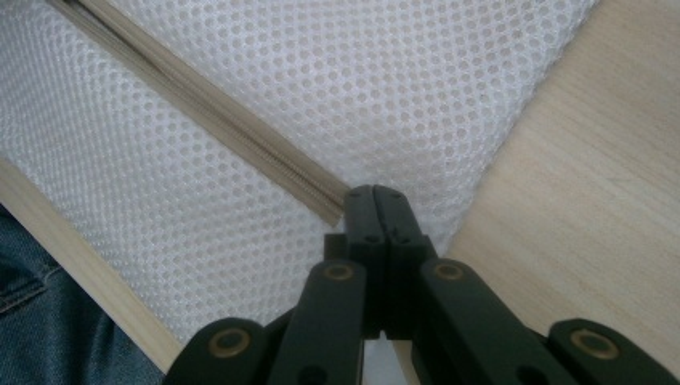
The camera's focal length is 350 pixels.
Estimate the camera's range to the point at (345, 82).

About 0.114 m.

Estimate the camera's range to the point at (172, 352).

About 0.125 m.

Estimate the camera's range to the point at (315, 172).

About 0.108 m.

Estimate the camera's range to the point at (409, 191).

About 0.101 m.

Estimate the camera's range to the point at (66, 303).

About 0.197 m.

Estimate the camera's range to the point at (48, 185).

About 0.136 m.

